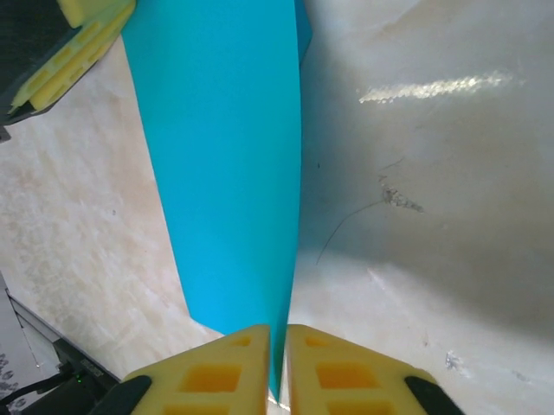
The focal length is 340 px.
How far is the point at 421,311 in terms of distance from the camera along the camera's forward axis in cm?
10.4

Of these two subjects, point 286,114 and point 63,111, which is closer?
point 286,114

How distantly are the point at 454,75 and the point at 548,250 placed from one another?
1.83 inches

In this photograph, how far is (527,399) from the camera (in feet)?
0.30

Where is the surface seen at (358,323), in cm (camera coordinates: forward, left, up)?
(12.0, -2.9, -4.0)

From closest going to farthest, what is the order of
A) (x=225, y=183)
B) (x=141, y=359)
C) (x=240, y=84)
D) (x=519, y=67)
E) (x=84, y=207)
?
(x=519, y=67)
(x=240, y=84)
(x=225, y=183)
(x=84, y=207)
(x=141, y=359)

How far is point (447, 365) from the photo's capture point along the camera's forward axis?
0.10 m

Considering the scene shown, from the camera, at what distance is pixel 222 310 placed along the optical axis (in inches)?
6.52

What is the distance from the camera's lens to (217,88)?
0.12m

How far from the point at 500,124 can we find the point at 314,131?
50 millimetres

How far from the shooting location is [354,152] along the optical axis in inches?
3.96

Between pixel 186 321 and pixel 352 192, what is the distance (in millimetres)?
140

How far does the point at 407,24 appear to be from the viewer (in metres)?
0.08

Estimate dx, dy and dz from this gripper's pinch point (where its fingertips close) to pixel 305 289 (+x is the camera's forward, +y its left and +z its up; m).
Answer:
(0.037, -0.010, 0.005)

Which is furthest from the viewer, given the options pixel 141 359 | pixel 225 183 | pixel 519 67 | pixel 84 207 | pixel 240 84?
pixel 141 359

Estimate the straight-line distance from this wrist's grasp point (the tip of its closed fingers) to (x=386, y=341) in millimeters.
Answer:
43

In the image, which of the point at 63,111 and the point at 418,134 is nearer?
the point at 418,134

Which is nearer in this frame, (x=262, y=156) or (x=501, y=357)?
(x=501, y=357)

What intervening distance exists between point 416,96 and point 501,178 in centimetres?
2.8

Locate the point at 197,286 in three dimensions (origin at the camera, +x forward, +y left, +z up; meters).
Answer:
(0.172, 0.040, -0.038)

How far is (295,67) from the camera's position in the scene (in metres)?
0.10

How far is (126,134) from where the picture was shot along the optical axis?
17.6cm

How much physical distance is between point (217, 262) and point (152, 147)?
61 mm

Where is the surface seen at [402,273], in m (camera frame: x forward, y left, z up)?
(0.103, -0.038, -0.019)

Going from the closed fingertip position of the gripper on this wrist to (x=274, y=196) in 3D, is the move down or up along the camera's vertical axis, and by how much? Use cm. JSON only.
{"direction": "up", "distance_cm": 4.0}

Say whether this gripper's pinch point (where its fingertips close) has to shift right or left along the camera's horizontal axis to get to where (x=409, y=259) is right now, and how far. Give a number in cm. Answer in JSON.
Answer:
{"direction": "right", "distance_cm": 3.8}

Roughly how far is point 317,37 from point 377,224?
2.26 inches
